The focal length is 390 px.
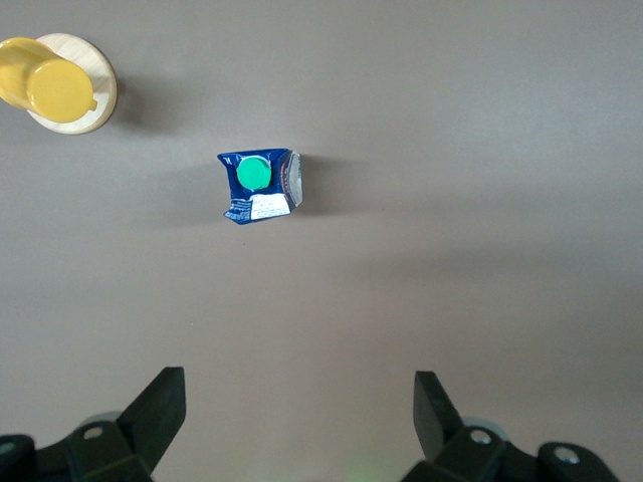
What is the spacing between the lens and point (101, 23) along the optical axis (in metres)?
0.528

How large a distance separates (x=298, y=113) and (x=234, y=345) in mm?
372

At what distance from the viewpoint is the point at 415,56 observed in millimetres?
544

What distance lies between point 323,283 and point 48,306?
1.416 ft

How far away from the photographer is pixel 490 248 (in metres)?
0.599

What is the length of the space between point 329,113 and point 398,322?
0.337 m

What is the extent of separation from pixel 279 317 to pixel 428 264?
24.7 centimetres

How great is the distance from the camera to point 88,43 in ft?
1.727

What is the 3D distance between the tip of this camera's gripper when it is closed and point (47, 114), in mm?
420

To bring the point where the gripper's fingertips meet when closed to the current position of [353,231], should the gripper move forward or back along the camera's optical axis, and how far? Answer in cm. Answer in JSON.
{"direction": "forward", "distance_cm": 42.6}

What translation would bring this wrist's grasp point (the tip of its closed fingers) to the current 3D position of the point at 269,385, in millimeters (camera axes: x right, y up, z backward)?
(-80, -168, -475)

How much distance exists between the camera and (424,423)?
5.51 inches

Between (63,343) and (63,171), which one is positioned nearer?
(63,171)

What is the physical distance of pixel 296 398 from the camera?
64.4 cm

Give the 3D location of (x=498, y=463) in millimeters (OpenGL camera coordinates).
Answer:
(43, -54, -96)

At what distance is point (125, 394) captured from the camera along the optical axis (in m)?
0.637

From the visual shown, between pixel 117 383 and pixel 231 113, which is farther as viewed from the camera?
pixel 117 383

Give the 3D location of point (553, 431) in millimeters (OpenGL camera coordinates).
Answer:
(393, -320, -664)

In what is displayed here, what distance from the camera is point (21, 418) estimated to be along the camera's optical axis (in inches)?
25.21

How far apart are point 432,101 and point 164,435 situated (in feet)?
1.788

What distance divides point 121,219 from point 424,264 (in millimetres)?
465

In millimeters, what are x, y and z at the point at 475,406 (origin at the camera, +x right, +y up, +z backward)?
(255, -272, -653)

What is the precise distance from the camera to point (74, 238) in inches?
23.03

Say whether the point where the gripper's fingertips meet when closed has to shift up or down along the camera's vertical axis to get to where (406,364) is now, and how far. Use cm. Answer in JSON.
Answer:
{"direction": "down", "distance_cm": 13.2}

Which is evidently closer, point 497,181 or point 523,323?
point 497,181
